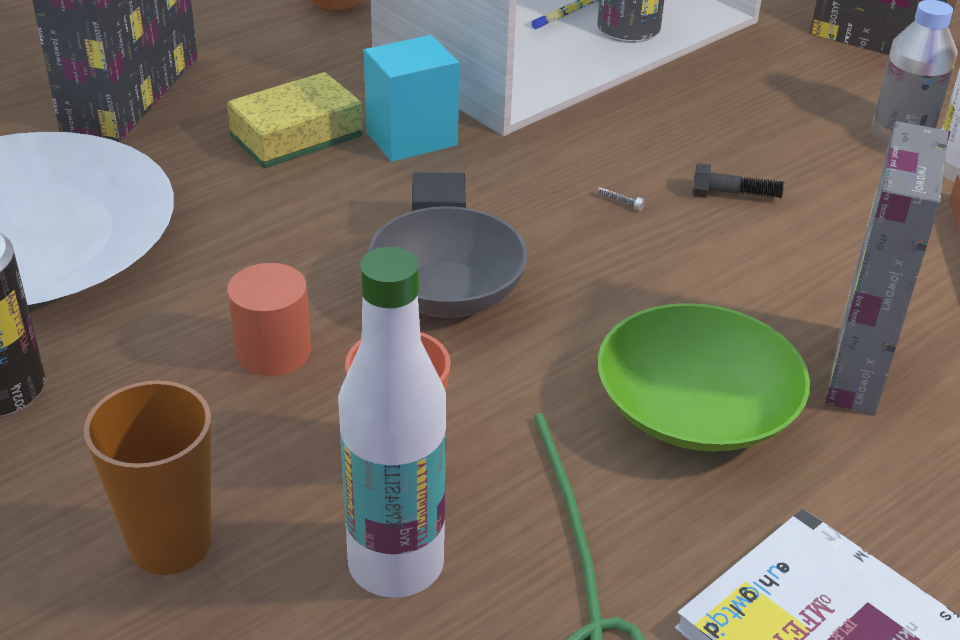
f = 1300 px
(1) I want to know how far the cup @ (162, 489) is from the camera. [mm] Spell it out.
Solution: seven hundred forty millimetres
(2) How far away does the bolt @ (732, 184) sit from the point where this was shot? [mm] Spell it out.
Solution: one thousand one hundred twenty-one millimetres
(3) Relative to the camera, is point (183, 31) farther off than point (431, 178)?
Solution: yes
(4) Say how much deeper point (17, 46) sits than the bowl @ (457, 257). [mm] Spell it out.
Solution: two hundred sixty-six millimetres
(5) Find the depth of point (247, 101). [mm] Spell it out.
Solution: one thousand one hundred sixty-seven millimetres
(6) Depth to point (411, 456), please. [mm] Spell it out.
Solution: seven hundred fifteen millimetres
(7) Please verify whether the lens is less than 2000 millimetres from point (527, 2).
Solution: yes
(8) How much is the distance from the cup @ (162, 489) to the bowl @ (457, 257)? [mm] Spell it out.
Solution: three hundred seventy-six millimetres
